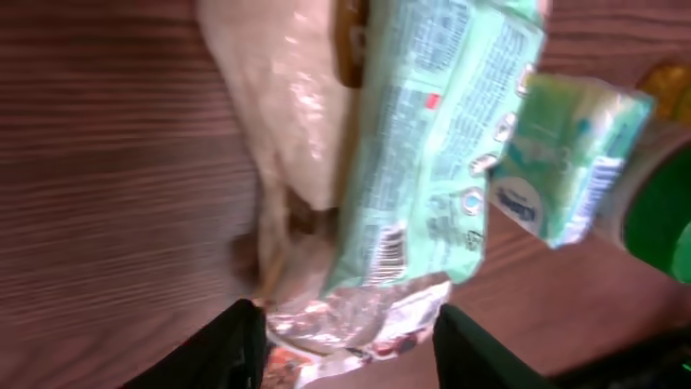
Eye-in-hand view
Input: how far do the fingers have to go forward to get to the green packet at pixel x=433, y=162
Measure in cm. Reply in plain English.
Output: Depth-wise, along the approach, the green packet at pixel x=433, y=162 lies in front of the fingers by 5.4 centimetres.
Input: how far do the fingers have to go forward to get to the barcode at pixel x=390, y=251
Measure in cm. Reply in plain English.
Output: Depth-wise, along the approach, the barcode at pixel x=390, y=251 lies in front of the fingers by 4.4 centimetres.
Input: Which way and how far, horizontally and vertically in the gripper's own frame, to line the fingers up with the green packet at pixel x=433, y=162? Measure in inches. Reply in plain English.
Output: Aligning the claw with the green packet at pixel x=433, y=162 in the gripper frame takes 1.3 inches right and 1.0 inches up.
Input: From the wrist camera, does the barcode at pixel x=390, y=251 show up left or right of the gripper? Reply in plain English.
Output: For alignment with the barcode at pixel x=390, y=251, the direction of travel is right.
